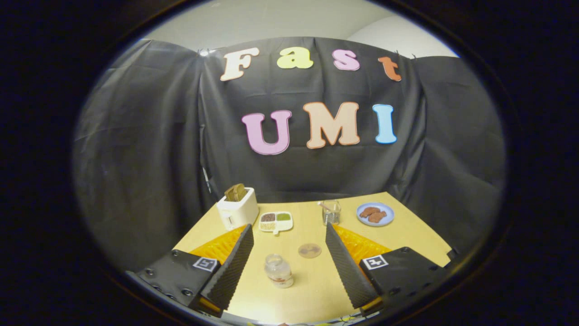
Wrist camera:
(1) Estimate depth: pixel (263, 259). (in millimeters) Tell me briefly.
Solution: I'd say 422mm.
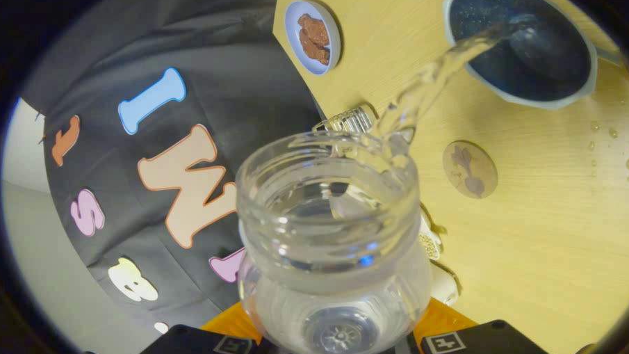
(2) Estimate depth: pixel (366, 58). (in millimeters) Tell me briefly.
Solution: I'd say 290mm.
